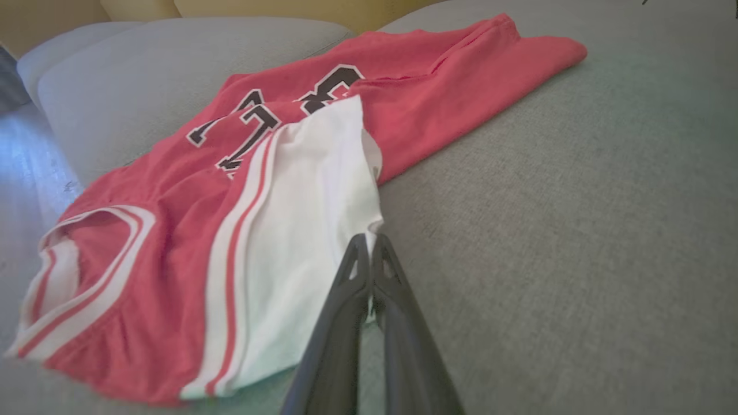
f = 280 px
**How far off is the spot at column 185, row 316 from whoever took this picture in m? Just the number.**
0.123

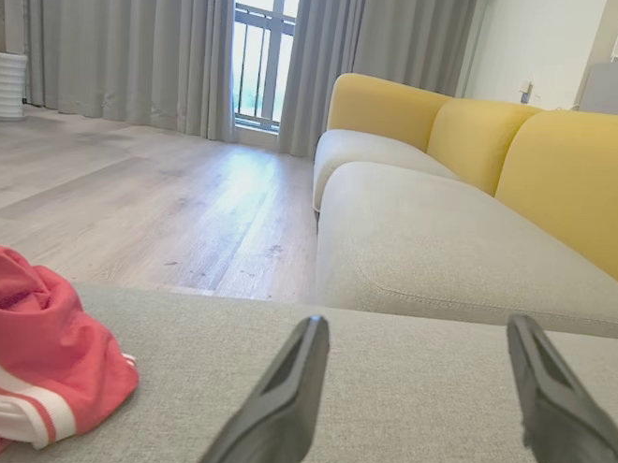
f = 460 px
**How far off is the spot at column 15, row 234 from whoever took this picture in m? Just the number.**
1.470

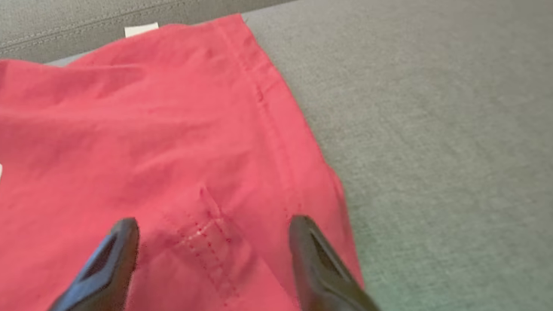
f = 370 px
**How far off is the spot at column 368, row 222 from whoever took this picture in m? Just the number.**
0.137

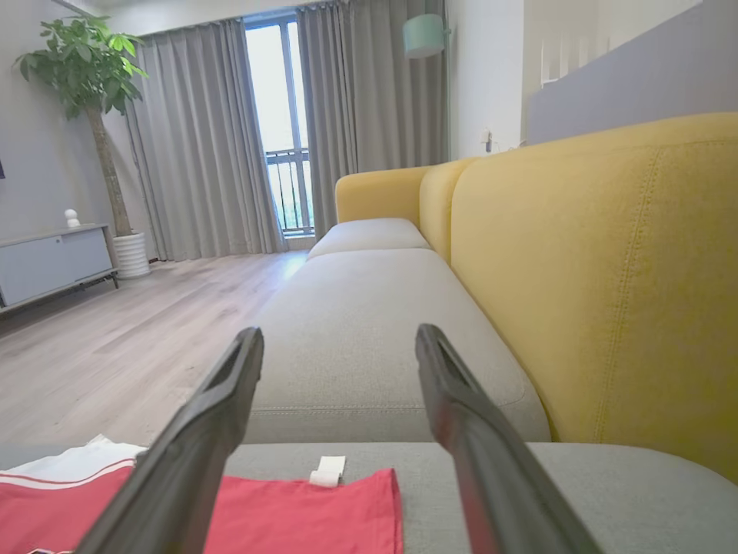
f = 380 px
**How far off is the spot at column 178, row 229 from whoever took this picture in m? Just the number.**
3.693

